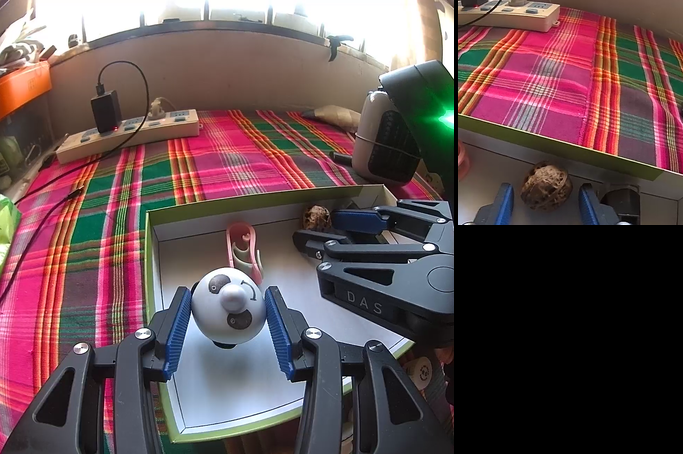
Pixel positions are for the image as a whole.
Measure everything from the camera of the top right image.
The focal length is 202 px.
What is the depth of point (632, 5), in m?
0.314
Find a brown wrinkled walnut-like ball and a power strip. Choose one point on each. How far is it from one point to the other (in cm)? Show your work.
Brown wrinkled walnut-like ball: at (546, 185), depth: about 10.8 cm
Power strip: at (496, 14), depth: about 26.4 cm
Gap in the image plane: about 23.0 cm
Depth gap = 26.4 - 10.8 = 15.6 cm
Total distance = sqrt(gap in the image plane^2 + depth gap^2) = sqrt(23.0^2 + 15.6^2) = 27.8 cm
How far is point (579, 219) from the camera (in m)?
0.121
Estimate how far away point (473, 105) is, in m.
0.176
